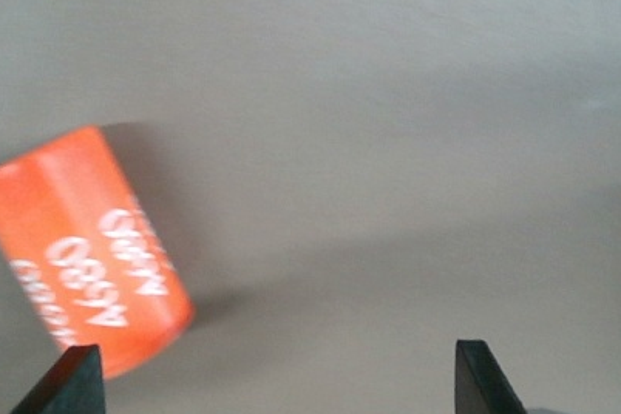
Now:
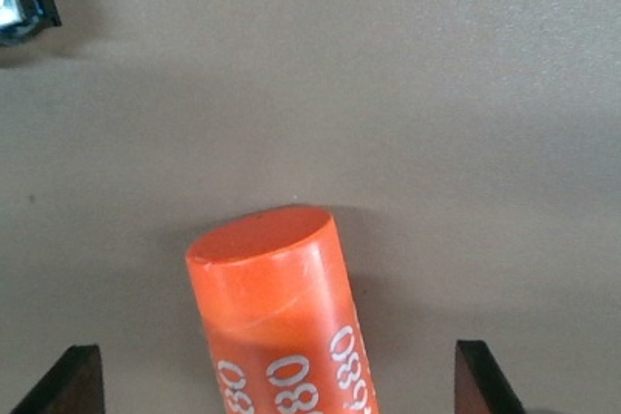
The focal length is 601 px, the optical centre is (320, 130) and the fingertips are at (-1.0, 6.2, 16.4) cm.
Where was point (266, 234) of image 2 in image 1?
[32, 152]
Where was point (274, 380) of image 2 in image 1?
[55, 262]
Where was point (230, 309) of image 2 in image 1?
[5, 214]
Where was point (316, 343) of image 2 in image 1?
[82, 224]
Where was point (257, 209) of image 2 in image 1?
[38, 142]
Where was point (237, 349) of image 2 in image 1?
[18, 245]
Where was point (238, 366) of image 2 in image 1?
[24, 260]
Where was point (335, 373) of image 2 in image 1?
[111, 246]
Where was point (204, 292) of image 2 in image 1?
out of view
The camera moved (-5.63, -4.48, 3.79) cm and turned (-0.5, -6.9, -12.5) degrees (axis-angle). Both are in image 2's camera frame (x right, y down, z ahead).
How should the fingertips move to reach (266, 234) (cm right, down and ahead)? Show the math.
Same point in image 1: (32, 152)
Lens distortion: small
With the camera's turn undone = (32, 152) rotated by (0.5, 6.9, 12.5) degrees = (118, 94)
Shift in x = 118 - 266 = -148 px
Pixels from centre = 118 - 320 = -202 px
Depth = (focal length * move right - pixels from centre * move ahead) / shift = (601 * (-5.63) - (-202) * 3.79) / (-148) = (-3383.63 - (-765.58)) / (-148) = -2618.05 / (-148) = 17.7 cm
Right of the camera = (x - centre x) * depth / focal length = (266 - 320) * 17.7 / 601 = -1.6 cm
Down from the camera = (y - centre y) * depth / focal length = (234 - 130) * 17.7 / 601 = 3.1 cm
Offset = (right, down, depth) - fingertips = (-1.6, 3.1, 17.7) - (-1.0, 6.2, 16.4) = (-0.6, -3.1, 1.3) cm
Between the fingers? no
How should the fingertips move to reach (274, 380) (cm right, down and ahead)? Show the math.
Same point in image 1: (55, 262)
Lens distortion: small
With the camera's turn undone = (55, 262) rotated by (0.5, 6.9, 12.5) degrees = (117, 201)
Shift in y = 201 - 380 = -179 px
Pixels from centre = 201 - 130 = 71 px
Depth = (focal length * move down - pixels from centre * move ahead) / shift = (601 * (-4.48) - 71 * 3.79) / (-179) = (-2692.48 - 269.09) / (-179) = -2961.57 / (-179) = 16.5 cm
Right of the camera = (x - centre x) * depth / focal length = (274 - 320) * 16.5 / 601 = -1.3 cm
Down from the camera = (y - centre y) * depth / focal length = (380 - 130) * 16.5 / 601 = 6.9 cm
Offset = (right, down, depth) - fingertips = (-1.3, 6.9, 16.5) - (-1.0, 6.2, 16.4) = (-0.3, 0.7, 0.1) cm
Between the fingers? yes
